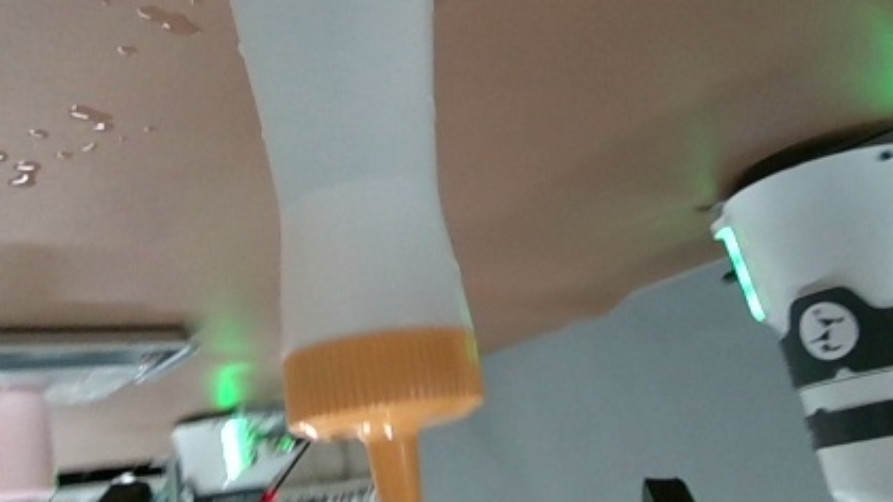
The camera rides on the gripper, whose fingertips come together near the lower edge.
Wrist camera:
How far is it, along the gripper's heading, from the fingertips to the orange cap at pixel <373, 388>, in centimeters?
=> 3.8 cm
